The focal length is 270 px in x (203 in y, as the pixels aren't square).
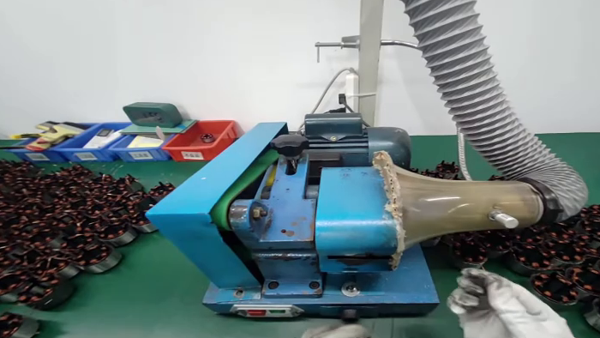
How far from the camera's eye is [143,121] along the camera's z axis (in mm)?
848

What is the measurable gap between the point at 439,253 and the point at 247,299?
301mm

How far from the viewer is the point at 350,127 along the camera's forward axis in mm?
443

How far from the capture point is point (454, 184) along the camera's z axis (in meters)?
0.281

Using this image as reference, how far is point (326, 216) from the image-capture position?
0.246 metres

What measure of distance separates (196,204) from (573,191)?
1.243ft

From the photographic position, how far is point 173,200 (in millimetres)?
238

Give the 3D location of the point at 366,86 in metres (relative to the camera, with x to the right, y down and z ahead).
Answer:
(0.150, -0.245, 0.611)

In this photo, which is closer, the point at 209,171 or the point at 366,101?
the point at 209,171

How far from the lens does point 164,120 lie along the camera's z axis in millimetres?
808

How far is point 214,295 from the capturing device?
326mm

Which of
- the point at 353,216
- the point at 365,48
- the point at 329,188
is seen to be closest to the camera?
the point at 353,216

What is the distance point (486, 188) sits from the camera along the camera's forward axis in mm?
274

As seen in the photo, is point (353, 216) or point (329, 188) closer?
point (353, 216)

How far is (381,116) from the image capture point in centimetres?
75.9

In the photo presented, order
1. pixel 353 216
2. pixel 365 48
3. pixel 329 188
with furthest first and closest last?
pixel 365 48 > pixel 329 188 > pixel 353 216

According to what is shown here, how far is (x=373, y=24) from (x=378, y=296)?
1.969ft

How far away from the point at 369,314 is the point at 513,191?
25.0 centimetres

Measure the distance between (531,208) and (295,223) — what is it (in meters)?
0.251

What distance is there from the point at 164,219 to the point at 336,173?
0.185m

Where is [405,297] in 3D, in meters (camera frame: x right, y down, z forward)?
(0.121, 0.195, 0.290)

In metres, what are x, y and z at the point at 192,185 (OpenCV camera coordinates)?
(-0.097, 0.021, 0.262)

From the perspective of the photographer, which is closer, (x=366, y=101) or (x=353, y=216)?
(x=353, y=216)
